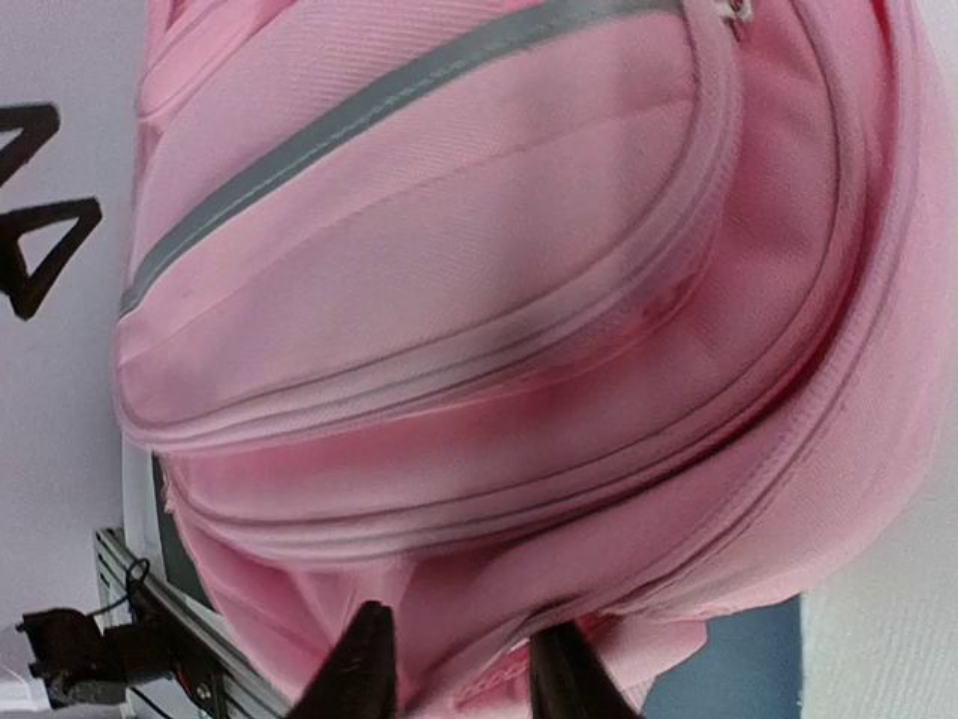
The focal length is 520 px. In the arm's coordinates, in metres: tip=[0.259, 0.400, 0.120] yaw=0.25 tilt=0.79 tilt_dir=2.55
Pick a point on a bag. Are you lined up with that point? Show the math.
Bag: at (683, 300)
Spot straight below the gripper: (479, 618)
Gap right in the picture ≈ 0.035 m
Gap up in the picture ≈ 0.063 m
Picture right, in the arm's axes = (cos(yaw), sin(yaw)) = (cos(0.25), sin(0.25)) = (0.969, 0.247)
Picture up, in the arm's axes = (-sin(yaw), cos(yaw)) = (-0.247, 0.969)
Move = gap right × picture right + gap up × picture up = 0.035 × (0.969, 0.247) + 0.063 × (-0.247, 0.969) = (0.018, 0.070) m
New position = tip + move = (0.259, 0.400) + (0.018, 0.070) = (0.277, 0.470) m
Distance to move = √(0.018² + 0.070²) = 0.072 m
Lined up (within 0.02 m)? 0.072 ≥ 0.02, so no
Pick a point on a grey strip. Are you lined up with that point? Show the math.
Grey strip: at (547, 21)
Spot straight below the gripper: (479, 618)
Gap right in the picture ≈ 0.011 m
Gap up in the picture ≈ 0.142 m
Picture right, in the arm's axes = (cos(yaw), sin(yaw)) = (cos(0.25), sin(0.25)) = (0.969, 0.247)
Picture up, in the arm's axes = (-sin(yaw), cos(yaw)) = (-0.247, 0.969)
Move = gap right × picture right + gap up × picture up = 0.011 × (0.969, 0.247) + 0.142 × (-0.247, 0.969) = (-0.024, 0.140) m
New position = tip + move = (0.259, 0.400) + (-0.024, 0.140) = (0.235, 0.540) m
Distance to move = √((-0.024)² + 0.140²) = 0.142 m
Lined up (within 0.02 m)? 0.142 ≥ 0.02, so no
